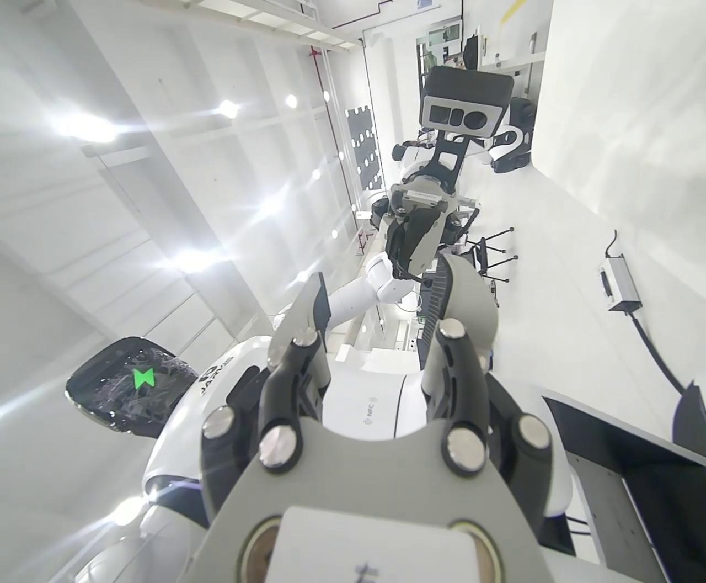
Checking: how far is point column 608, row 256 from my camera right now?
1.246m
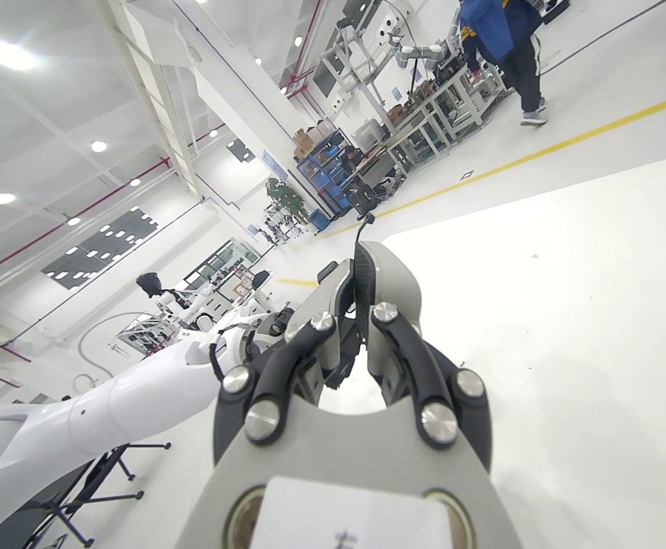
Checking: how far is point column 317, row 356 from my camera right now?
0.081m
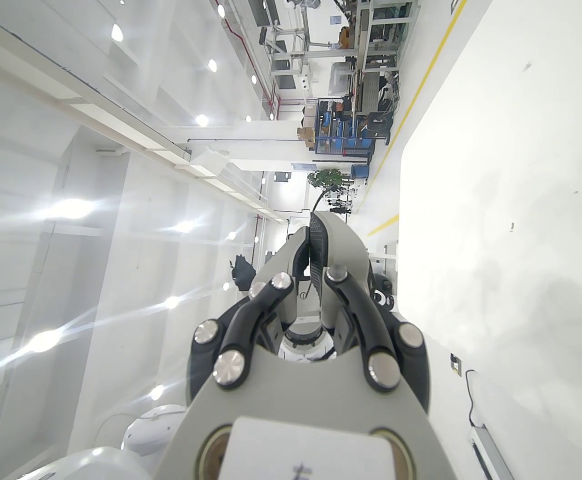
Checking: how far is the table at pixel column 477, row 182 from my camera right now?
0.335m
